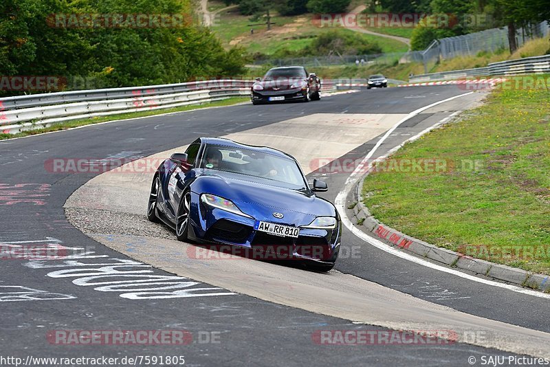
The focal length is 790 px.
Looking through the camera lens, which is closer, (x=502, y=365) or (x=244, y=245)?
(x=502, y=365)

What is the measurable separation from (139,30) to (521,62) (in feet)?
77.6

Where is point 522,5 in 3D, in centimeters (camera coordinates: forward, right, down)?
(5106, 1605, -1154)

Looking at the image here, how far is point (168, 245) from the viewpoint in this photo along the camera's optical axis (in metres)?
9.15

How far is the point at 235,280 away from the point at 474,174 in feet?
33.1

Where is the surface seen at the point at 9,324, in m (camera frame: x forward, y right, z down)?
(5.33, -1.80, 0.95)

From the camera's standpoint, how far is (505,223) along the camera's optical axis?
11.9 m

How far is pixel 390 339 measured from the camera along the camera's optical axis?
537cm

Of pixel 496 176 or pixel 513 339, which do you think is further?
pixel 496 176

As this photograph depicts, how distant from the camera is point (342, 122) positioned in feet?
87.6

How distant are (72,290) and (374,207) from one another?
851 cm

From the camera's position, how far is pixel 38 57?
130ft

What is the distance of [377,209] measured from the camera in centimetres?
1402

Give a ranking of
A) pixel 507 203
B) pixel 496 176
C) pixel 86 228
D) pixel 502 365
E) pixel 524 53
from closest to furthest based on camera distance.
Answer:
pixel 502 365 → pixel 86 228 → pixel 507 203 → pixel 496 176 → pixel 524 53

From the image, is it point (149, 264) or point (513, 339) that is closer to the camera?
point (513, 339)

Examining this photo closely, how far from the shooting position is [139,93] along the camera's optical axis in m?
32.5

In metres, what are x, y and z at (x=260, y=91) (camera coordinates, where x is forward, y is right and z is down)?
(35.09, -0.63, -4.10)

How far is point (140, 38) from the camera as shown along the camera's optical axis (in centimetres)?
5156

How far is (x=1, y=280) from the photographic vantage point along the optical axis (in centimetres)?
673

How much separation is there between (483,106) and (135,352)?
2493 cm

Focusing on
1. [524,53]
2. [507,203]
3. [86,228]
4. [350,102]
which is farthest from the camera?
[524,53]

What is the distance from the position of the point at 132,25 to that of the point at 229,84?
8146 millimetres

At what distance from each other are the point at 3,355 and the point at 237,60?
66189 millimetres
